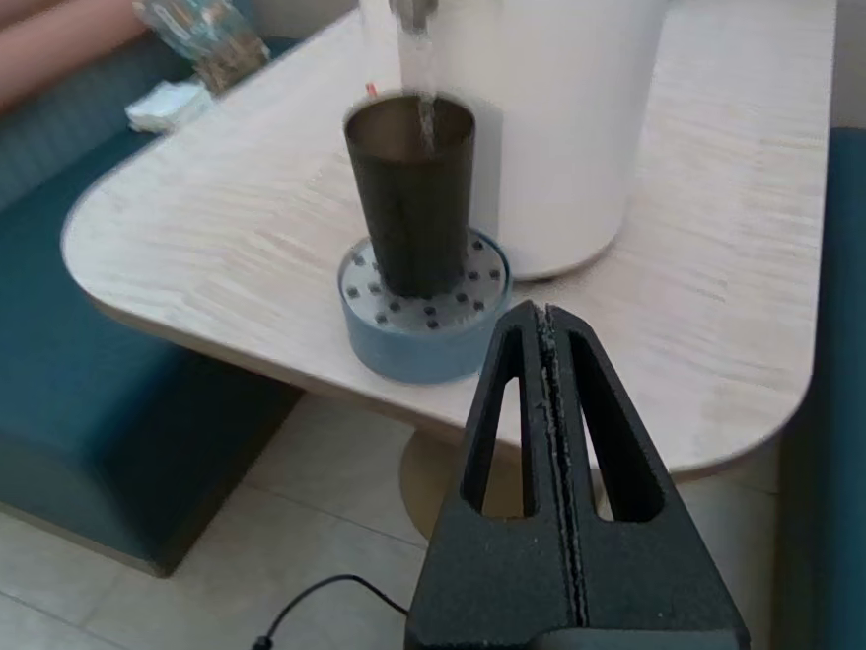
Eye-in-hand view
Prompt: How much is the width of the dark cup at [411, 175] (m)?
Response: Somewhere near 0.066 m.

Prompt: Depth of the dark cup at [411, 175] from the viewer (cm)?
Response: Close to 35.4 cm.

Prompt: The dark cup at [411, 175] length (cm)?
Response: Maybe 12.5 cm.

